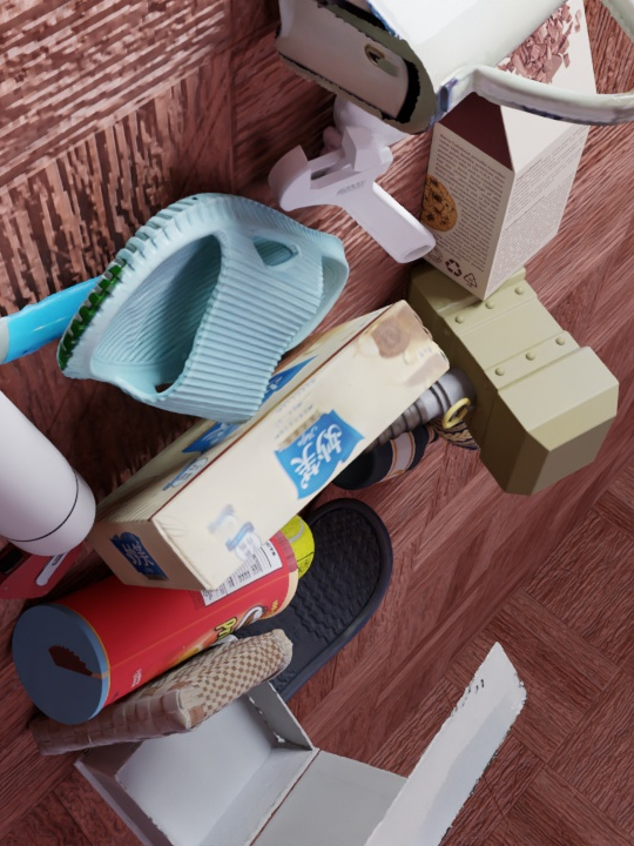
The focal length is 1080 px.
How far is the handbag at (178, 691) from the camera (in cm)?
81.5
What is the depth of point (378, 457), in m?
0.98
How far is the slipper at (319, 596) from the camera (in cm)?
106.6
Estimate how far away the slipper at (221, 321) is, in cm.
59.4
